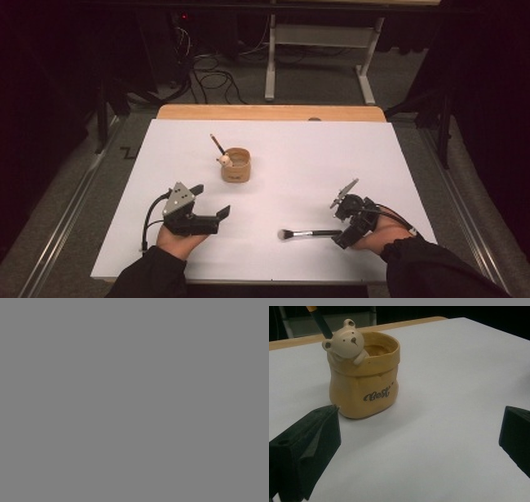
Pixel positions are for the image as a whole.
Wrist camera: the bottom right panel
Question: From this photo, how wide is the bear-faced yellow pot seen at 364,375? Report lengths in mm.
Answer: 71 mm.

